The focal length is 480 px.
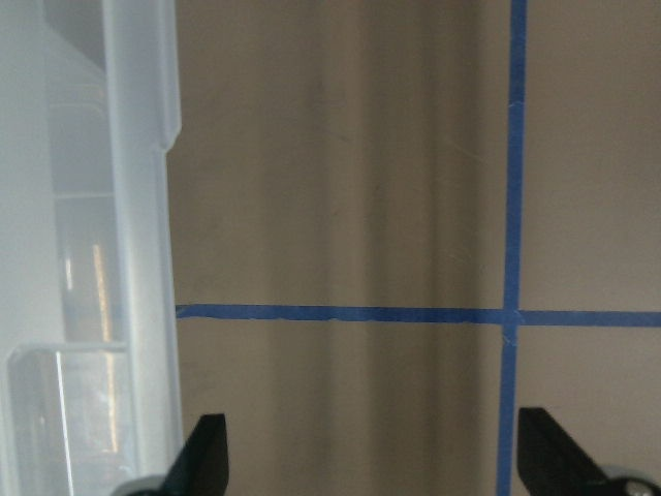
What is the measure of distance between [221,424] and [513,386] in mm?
237

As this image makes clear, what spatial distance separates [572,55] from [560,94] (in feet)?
0.080

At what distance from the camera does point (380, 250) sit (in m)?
0.312

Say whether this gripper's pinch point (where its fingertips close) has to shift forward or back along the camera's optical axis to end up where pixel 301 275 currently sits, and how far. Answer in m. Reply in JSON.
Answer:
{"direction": "forward", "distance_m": 0.156}

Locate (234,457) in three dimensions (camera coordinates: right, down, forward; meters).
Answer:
(-0.067, 0.144, 0.331)

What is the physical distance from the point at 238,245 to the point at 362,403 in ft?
0.441

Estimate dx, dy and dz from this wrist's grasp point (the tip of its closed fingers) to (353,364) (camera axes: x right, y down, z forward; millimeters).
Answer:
(2, 20, 160)

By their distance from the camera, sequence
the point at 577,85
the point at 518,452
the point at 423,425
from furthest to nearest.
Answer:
the point at 423,425, the point at 577,85, the point at 518,452

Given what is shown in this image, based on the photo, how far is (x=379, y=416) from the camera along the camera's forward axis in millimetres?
323

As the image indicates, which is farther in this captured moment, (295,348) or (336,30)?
(295,348)

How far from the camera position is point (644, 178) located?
0.983ft

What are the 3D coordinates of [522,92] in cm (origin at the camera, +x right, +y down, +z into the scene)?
(11.8, -9.7, 29.8)

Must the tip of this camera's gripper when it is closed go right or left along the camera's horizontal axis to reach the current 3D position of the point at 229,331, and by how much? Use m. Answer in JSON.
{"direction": "left", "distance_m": 0.081}

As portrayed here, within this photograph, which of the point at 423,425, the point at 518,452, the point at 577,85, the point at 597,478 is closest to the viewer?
the point at 597,478

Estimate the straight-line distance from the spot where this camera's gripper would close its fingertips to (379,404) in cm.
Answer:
17.0

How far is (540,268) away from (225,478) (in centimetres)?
23.9

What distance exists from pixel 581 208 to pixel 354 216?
0.471 ft

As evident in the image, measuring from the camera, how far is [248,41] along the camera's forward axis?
0.303 meters

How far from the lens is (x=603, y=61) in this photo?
294 mm

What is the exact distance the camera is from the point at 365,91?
303mm

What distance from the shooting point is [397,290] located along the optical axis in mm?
314

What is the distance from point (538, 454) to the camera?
0.423 feet

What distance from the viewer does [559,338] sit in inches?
12.30

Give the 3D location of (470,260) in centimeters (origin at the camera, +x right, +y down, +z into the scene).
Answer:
(8.9, 0.8, 31.0)

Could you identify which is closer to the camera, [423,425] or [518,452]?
[518,452]

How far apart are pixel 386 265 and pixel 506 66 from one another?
0.472 feet
